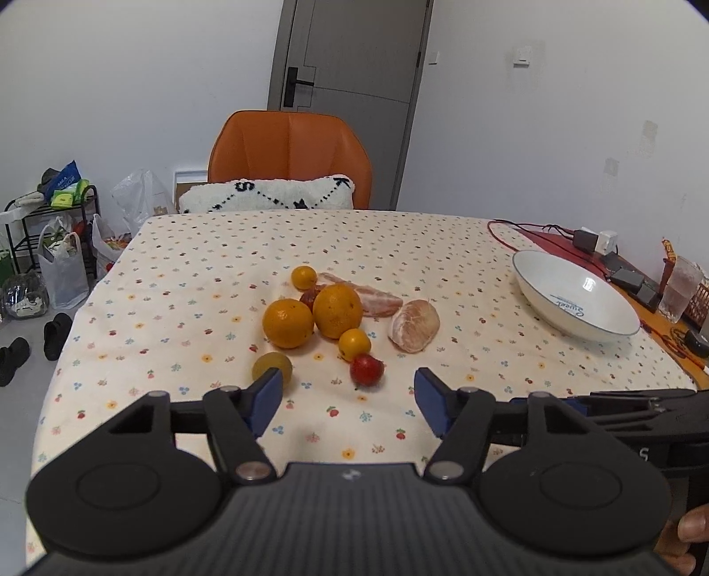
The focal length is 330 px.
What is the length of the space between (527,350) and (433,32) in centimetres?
203.9

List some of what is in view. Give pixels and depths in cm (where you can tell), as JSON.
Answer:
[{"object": "glass", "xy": [680, 288]}, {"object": "grey door", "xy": [355, 80], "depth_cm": 158.9}, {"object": "red cable", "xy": [520, 226]}, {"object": "desk", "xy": [186, 266], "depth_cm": 33.4}, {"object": "white cushion", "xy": [270, 195], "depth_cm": 78.2}, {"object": "black rack", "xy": [27, 222]}]

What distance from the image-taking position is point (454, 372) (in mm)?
245

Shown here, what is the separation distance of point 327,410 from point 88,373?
0.182 m

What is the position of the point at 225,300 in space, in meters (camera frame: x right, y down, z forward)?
(-0.116, 0.004, 0.290)

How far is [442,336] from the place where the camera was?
293 mm

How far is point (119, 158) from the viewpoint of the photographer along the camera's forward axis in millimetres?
1369

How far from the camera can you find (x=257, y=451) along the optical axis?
2.64 inches

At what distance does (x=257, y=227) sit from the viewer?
1.469ft

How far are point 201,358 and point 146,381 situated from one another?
0.047m

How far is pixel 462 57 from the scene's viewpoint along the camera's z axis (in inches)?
51.15

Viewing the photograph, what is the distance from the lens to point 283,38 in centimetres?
132.6

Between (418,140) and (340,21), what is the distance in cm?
86.7

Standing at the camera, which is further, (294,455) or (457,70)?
(457,70)

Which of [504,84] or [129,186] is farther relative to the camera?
[129,186]

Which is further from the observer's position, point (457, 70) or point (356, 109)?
point (356, 109)

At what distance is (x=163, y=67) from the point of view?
1197mm

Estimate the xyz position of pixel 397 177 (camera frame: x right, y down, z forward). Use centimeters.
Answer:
(30.2, -77.0, 202.3)
